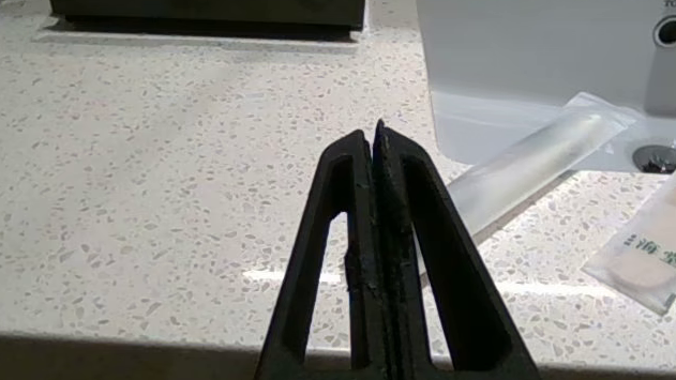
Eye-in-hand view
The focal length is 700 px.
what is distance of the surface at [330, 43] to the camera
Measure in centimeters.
48.1 centimeters

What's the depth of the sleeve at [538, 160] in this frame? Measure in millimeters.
366 millimeters

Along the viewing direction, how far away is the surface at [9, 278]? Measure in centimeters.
29.8 centimeters

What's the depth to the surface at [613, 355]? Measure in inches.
11.0 inches

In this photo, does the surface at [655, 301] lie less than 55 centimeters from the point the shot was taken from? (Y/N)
Y

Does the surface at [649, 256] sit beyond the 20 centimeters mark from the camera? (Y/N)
Y

